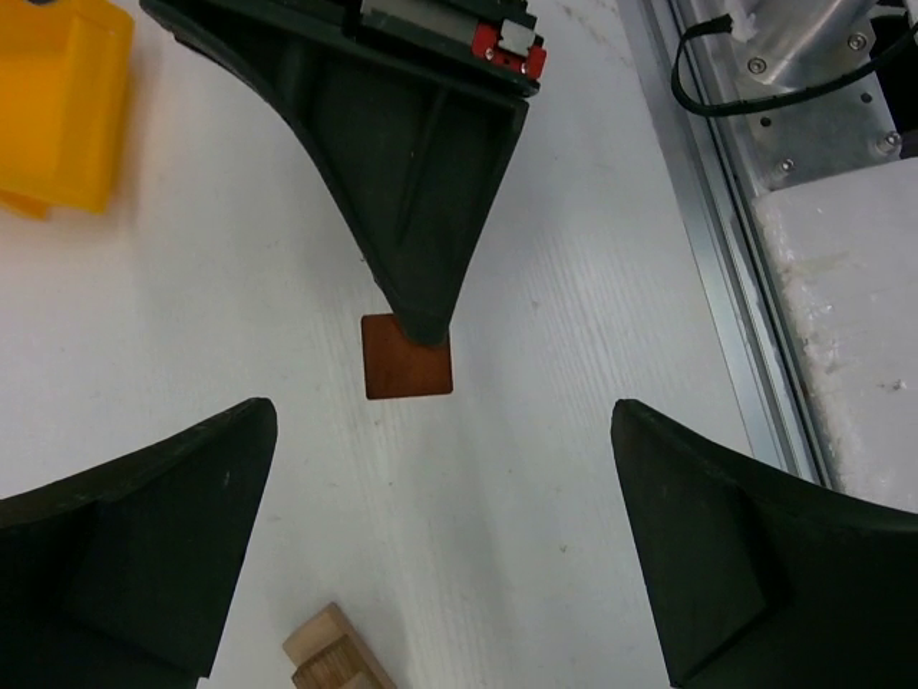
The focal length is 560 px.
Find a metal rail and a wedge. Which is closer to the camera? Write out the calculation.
Metal rail: pixel (746, 287), depth ≈ 34.3 cm
Wedge: pixel (405, 358), depth ≈ 20.1 cm
Comparison: 20.1 < 34.3
Answer: wedge
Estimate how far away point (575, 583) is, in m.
0.31
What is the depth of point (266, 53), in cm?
15.3
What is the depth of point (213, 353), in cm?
32.9
